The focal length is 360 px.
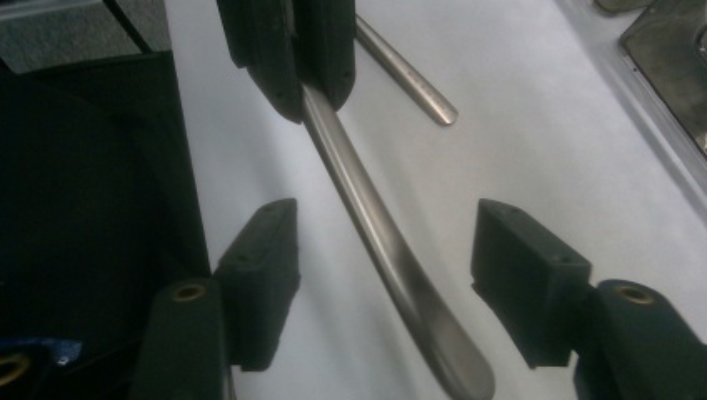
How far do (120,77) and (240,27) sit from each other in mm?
292

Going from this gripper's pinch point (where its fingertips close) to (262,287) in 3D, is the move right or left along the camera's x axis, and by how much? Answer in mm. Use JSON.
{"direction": "left", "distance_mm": 27}

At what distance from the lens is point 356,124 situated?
194 millimetres

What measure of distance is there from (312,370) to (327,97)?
11.0 cm

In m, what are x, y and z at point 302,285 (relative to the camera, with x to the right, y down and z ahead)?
(-0.022, 0.038, 0.162)

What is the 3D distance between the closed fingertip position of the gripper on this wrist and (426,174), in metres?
0.081

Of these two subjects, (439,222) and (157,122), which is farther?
(157,122)

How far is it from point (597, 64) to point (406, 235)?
6.53 inches

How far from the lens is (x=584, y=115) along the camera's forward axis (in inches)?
8.06

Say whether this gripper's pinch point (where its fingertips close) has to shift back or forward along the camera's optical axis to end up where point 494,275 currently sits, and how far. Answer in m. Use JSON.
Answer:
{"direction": "back", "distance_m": 0.024}

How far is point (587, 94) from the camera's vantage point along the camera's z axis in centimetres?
21.0

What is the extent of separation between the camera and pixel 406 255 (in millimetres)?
98

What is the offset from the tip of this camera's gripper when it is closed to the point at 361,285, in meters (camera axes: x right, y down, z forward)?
(-0.005, 0.032, 0.051)

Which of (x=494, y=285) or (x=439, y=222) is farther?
(x=439, y=222)

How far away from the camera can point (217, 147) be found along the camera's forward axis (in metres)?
0.184

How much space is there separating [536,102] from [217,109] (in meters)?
0.177

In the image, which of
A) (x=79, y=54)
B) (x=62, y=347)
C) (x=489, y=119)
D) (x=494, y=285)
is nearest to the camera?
(x=494, y=285)

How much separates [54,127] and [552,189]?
0.282m

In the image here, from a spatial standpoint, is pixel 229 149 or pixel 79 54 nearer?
pixel 229 149

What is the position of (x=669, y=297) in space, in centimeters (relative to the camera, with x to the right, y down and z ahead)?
(14.9, 4.6, 17.0)

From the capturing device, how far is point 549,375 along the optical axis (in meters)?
0.155

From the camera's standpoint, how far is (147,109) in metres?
0.260

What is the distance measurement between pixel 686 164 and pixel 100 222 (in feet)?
1.031

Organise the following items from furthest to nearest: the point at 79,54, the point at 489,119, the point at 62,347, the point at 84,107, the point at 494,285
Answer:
the point at 79,54 > the point at 84,107 > the point at 489,119 > the point at 62,347 > the point at 494,285

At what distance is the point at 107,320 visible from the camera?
170mm

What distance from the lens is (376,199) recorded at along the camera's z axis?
0.342 feet

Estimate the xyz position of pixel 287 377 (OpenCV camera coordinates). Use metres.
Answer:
(-0.027, 0.073, 0.148)
